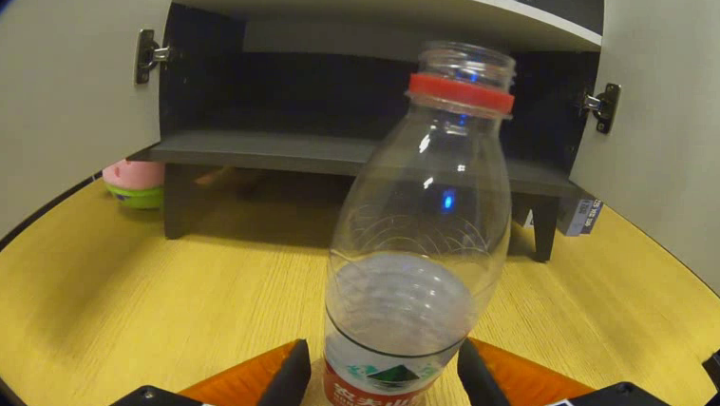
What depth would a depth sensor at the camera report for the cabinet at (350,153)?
About 27.3 cm.
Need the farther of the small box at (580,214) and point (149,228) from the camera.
The farther one is the small box at (580,214).
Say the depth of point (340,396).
Looks like 12.0 cm.
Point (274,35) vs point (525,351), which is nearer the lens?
Going with point (525,351).
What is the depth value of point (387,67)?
Point (387,67) sits about 43.5 cm away.
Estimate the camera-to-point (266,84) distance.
Roughly 44.1 cm from the viewpoint.
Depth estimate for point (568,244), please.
36.1 cm, roughly.
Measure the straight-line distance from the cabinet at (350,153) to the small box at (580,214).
Roughly 36.4 cm.
